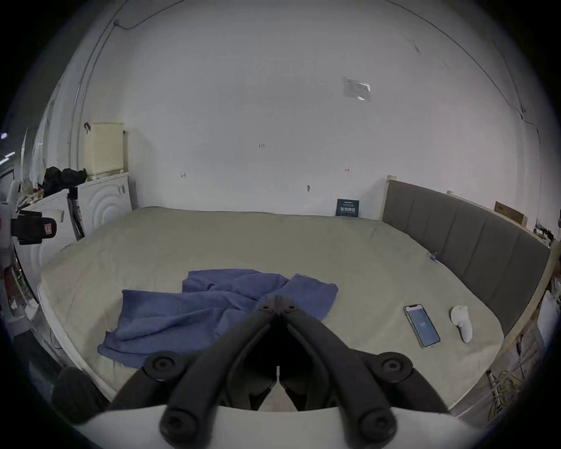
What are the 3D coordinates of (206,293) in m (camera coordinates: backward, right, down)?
(-0.358, -0.180, 0.166)

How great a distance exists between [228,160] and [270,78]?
68.7cm

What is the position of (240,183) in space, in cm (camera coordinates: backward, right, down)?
(-115.4, -29.4, -30.2)

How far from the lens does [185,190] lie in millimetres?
1183

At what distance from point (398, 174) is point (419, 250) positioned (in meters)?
0.767

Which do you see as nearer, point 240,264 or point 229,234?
point 240,264

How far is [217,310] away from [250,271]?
0.178 m

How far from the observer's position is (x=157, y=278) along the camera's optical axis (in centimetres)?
41.8

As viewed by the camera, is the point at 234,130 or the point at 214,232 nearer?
the point at 214,232

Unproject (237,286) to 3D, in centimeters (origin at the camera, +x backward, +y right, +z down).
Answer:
(-38.3, -10.7, 15.2)

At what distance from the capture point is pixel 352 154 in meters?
1.051

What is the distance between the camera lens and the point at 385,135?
3.208 ft

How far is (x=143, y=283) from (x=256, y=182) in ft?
3.088

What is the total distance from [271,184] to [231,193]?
302 mm

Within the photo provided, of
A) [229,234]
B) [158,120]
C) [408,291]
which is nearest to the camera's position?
[408,291]

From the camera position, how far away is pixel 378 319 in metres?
0.333

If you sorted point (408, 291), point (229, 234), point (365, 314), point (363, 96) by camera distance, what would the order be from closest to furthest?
point (365, 314) < point (408, 291) < point (229, 234) < point (363, 96)

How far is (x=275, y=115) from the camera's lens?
0.981 m

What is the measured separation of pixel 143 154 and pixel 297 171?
138.9 centimetres

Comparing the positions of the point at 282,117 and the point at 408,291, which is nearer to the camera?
the point at 408,291

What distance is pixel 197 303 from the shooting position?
33.3 cm

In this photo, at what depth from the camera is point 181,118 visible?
979 millimetres

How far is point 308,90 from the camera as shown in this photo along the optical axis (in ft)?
2.970
